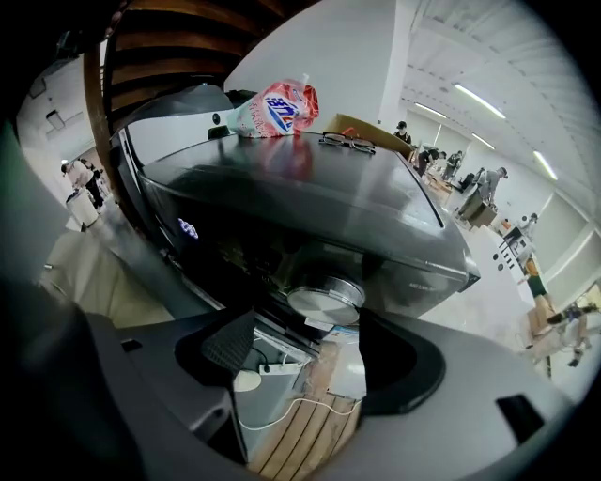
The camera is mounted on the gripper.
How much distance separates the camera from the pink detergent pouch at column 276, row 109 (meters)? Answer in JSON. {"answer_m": 0.320}
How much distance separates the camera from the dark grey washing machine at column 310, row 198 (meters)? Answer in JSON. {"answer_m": 0.117}
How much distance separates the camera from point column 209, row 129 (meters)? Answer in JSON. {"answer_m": 0.456}
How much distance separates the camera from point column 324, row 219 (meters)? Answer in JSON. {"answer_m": 0.098}
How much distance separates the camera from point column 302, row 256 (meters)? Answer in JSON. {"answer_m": 0.105}
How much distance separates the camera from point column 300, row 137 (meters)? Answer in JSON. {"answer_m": 0.373}
